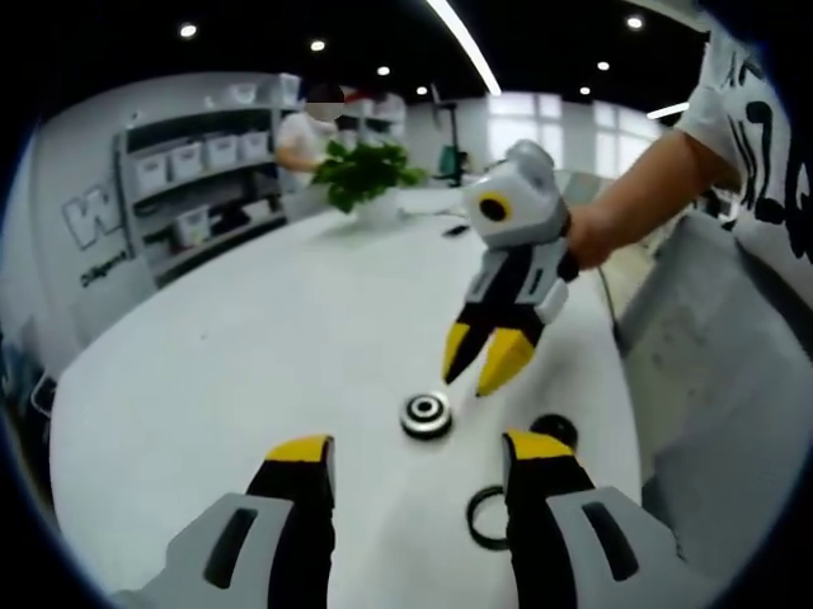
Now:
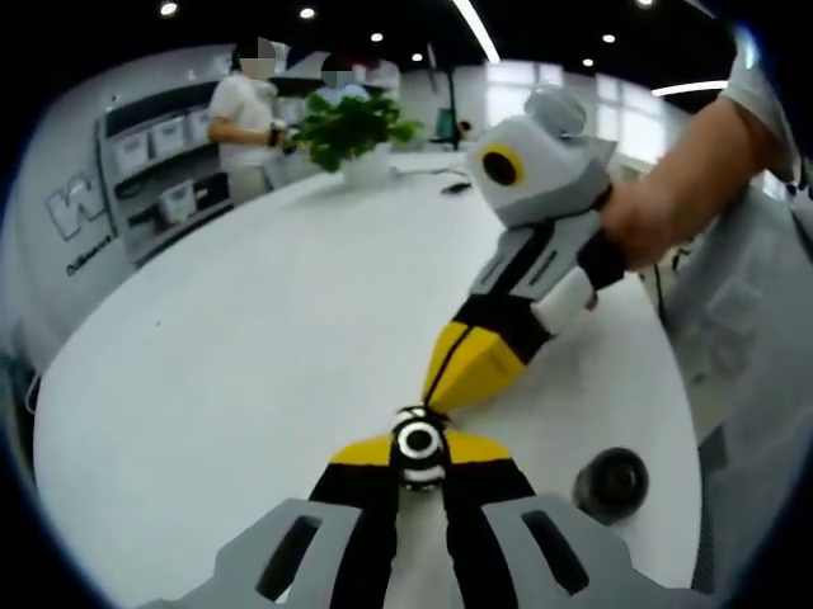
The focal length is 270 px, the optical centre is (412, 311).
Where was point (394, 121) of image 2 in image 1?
[402, 167]
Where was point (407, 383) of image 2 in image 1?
[415, 374]
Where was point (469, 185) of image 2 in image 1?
[467, 227]
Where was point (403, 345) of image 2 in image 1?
[412, 351]
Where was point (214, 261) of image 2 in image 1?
[247, 287]
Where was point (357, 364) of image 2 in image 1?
[381, 363]
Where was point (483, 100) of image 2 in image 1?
[485, 133]
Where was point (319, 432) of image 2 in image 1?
[357, 403]
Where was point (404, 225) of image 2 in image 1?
[411, 264]
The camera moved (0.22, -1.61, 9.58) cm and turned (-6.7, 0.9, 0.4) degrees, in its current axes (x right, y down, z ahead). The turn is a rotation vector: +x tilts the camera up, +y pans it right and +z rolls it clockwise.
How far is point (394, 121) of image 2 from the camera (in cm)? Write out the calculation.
In image 1: (402, 167)
Lens distortion: too large to triangulate
Depth by eye ≈ 58.6 cm
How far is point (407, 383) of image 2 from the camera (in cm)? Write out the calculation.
In image 1: (415, 374)
Lens distortion: small
With the camera's turn undone = (415, 374) rotated by (6.7, -0.9, -0.4) degrees = (411, 341)
Shift in y = 341 − 383 = -42 px
Pixels from centre = 341 − 311 = 30 px
Depth = (focal length × move down − pixels from centre × move ahead) ÷ shift = (270 × (-1.61) − 30 × 9.58) ÷ (-42) = (-434.7 − 287.4) ÷ (-42) = -722.1 ÷ (-42) = 17.2 cm
